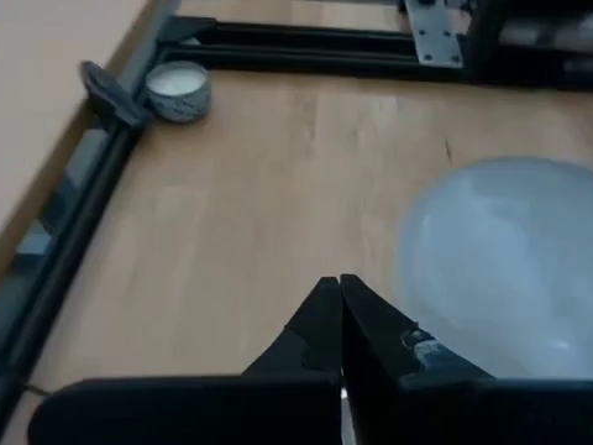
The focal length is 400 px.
Input: What's the as-the-crow-flies distance from the spot at x=539, y=178 to the spot at x=242, y=220 in cm?
Output: 26.3 cm.
Input: Range to the spot at x=283, y=188 in cm?
Output: 34.6 cm.
Input: Estimate the distance between the camera and the spot at x=242, y=220. Measure in cm.
Output: 32.4 cm.
